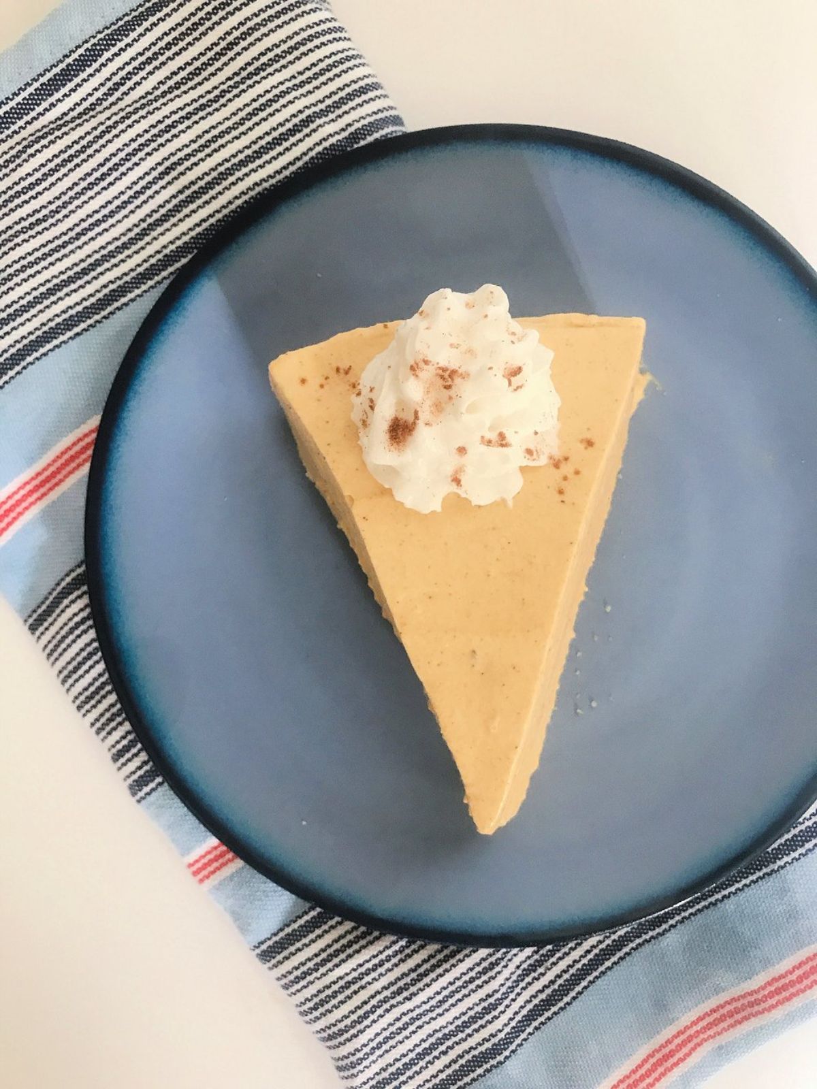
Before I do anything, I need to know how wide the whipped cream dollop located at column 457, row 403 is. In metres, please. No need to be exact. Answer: 0.05 m.
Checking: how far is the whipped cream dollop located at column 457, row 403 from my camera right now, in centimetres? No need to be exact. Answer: 24 cm.
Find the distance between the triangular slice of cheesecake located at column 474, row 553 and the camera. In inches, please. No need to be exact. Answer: 10 in.
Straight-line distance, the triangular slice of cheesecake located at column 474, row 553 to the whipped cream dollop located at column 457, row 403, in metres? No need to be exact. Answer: 0.04 m.
